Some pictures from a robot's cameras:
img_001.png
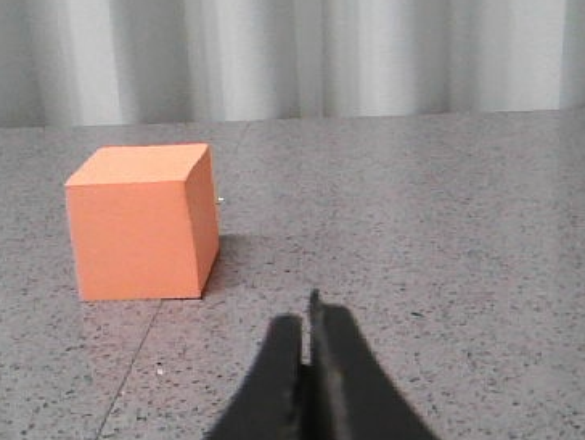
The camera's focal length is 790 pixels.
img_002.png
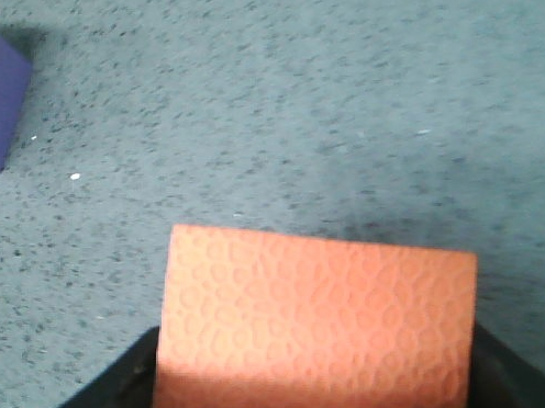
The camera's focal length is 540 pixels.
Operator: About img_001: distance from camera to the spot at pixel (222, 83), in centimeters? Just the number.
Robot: 72.1
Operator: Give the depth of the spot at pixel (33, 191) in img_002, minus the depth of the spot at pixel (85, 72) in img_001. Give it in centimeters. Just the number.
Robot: -45.7
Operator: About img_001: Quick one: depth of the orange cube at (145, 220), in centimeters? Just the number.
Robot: 38.3
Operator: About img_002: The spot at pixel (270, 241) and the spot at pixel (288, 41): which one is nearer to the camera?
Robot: spot at pixel (270, 241)
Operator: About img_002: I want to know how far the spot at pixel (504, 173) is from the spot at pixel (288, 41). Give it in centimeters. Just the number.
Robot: 11.6
